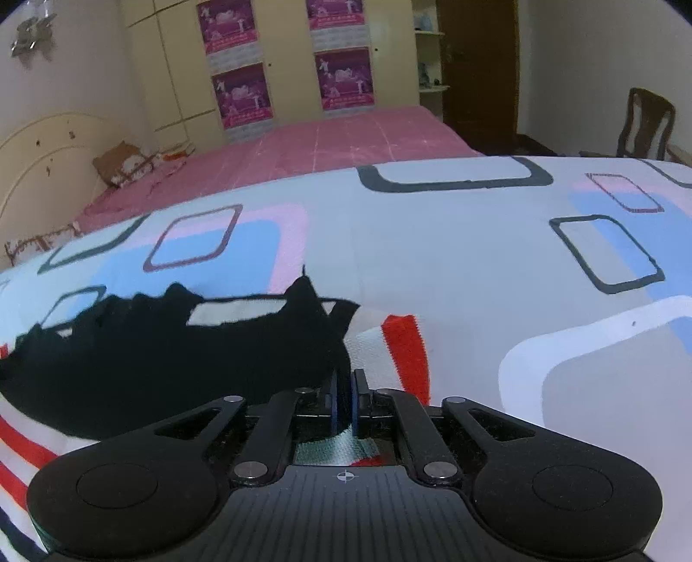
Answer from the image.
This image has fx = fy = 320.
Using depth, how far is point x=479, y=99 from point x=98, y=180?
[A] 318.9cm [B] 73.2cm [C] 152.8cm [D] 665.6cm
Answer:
A
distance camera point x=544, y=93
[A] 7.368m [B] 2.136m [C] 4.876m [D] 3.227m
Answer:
B
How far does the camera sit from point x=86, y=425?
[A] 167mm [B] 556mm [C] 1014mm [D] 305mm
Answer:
A
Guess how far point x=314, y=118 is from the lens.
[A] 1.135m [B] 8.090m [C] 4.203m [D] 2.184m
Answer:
D
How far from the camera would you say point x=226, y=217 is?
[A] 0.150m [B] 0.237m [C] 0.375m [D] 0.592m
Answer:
C
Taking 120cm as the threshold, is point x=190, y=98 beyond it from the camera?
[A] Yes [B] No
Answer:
A
